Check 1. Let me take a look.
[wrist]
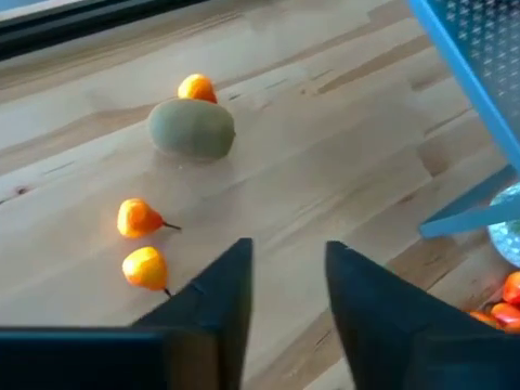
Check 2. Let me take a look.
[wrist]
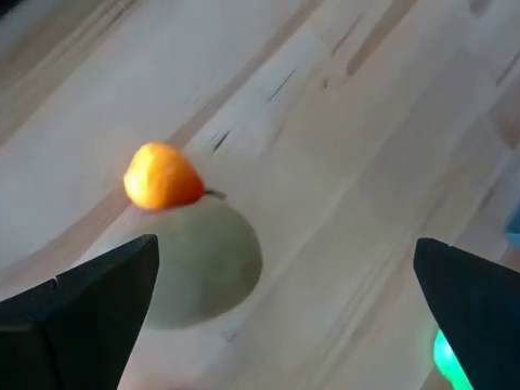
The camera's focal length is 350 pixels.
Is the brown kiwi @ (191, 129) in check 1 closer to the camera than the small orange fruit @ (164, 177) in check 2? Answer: no
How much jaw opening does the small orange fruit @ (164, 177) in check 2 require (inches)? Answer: 1.3 inches
